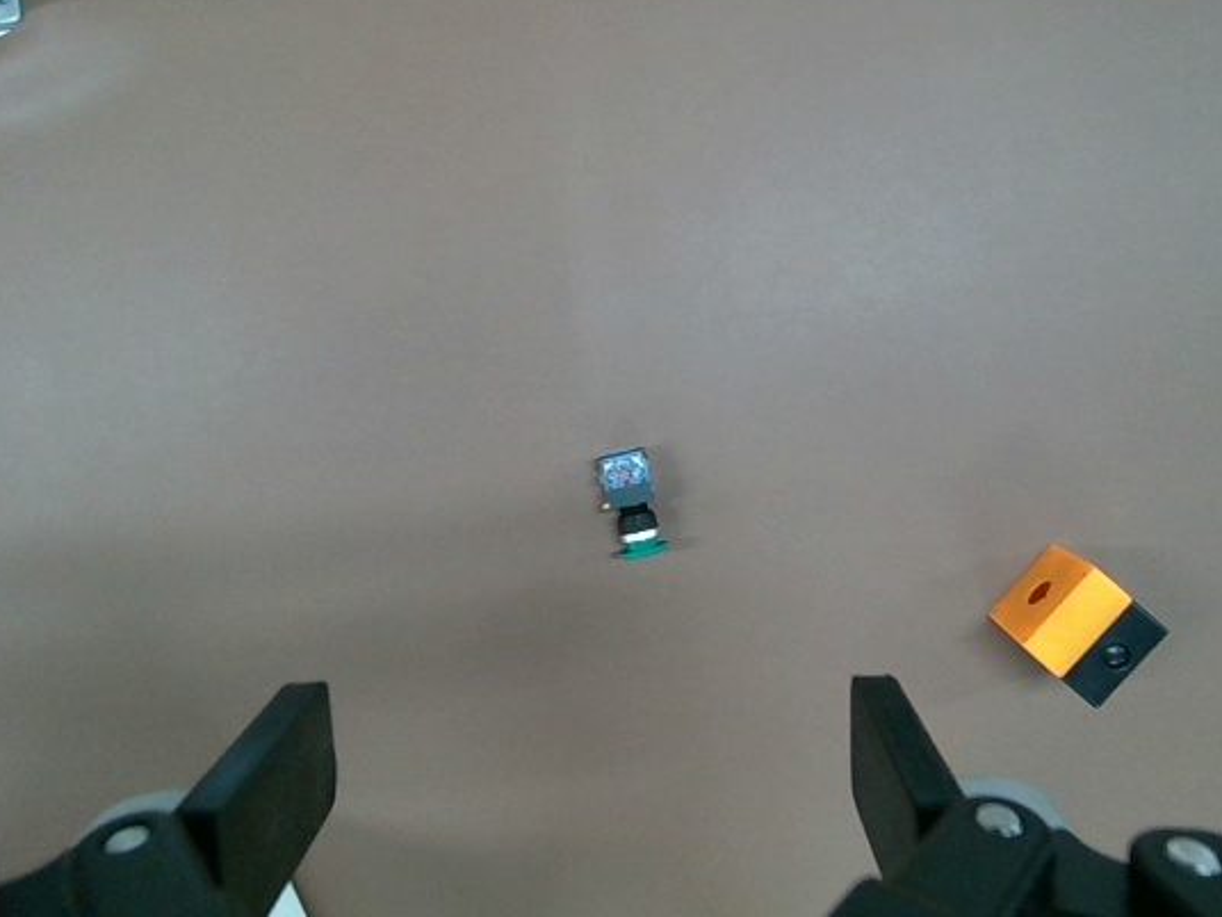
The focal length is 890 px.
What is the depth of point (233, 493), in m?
0.688
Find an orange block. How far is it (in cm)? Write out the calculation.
Position in the image: (1058, 610)
Edges: (1026, 646), (1095, 568)
Size in the image = sqrt((1095 - 1026)^2 + (646 - 568)^2) = 104 px
Real size ≈ 6.9 cm
Depth = focal length * real size / size in the image = 890 * 6.9 / 104 = 59.0 cm
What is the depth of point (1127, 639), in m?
0.573
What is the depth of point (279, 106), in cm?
67.5
